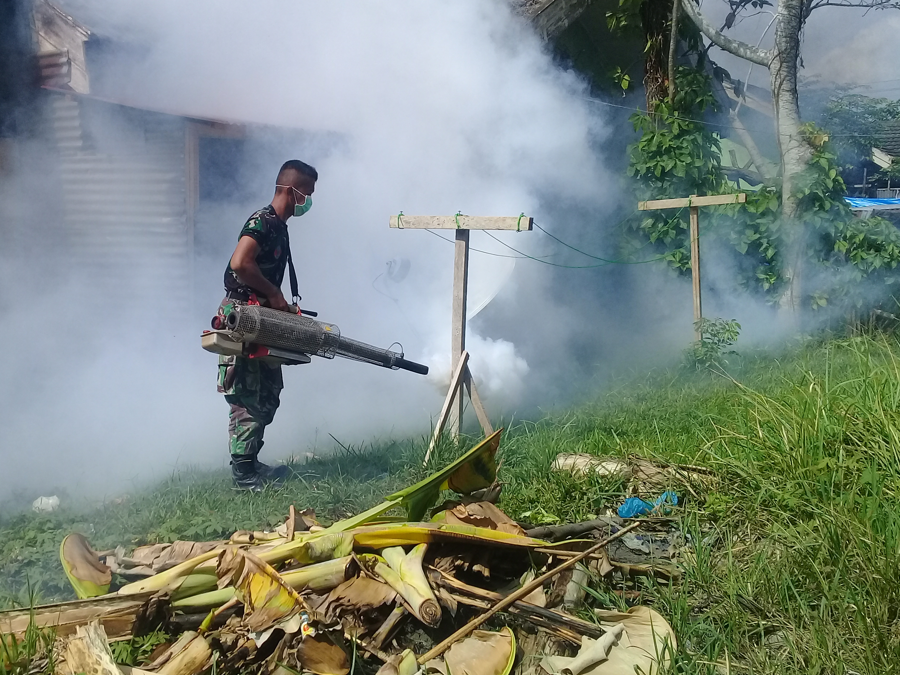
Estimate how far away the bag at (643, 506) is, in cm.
450.0
